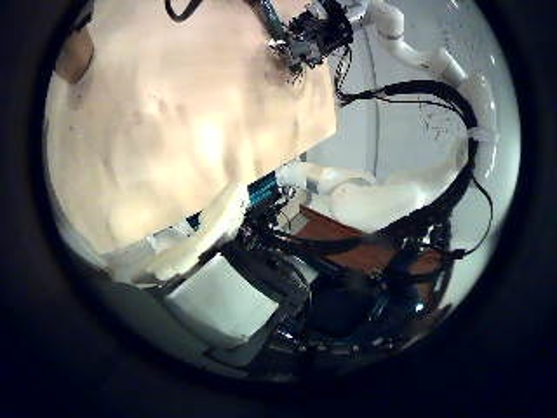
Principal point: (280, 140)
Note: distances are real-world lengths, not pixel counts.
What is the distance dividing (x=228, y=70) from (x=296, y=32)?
22.1 cm

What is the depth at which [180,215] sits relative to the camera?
230mm

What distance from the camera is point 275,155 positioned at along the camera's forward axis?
41.3 centimetres

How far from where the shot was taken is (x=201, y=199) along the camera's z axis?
0.875ft

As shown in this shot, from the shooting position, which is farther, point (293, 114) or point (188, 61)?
point (293, 114)

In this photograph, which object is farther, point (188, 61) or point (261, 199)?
point (261, 199)

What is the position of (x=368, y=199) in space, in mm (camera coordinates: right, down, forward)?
(177, 118, 221)

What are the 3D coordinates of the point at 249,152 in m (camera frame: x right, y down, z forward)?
(-0.083, 0.030, 0.349)

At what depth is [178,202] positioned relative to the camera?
22.9 cm

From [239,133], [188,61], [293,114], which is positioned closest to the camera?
[188,61]

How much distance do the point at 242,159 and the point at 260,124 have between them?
106mm

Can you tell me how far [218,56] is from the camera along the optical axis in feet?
0.851

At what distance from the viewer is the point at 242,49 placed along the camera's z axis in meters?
0.297

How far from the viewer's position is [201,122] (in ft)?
0.843

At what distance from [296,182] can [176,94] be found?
16.15 inches

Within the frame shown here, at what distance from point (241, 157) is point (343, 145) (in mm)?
1104

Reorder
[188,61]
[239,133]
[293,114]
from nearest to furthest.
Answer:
[188,61] < [239,133] < [293,114]

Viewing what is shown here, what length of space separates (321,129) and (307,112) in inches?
5.22

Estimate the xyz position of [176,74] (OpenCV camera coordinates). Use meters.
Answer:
(-0.214, -0.138, 0.206)

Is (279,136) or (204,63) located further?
(279,136)

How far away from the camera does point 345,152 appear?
46.69 inches

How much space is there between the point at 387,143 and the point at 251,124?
106.5 centimetres

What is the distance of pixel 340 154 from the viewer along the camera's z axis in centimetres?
123.4
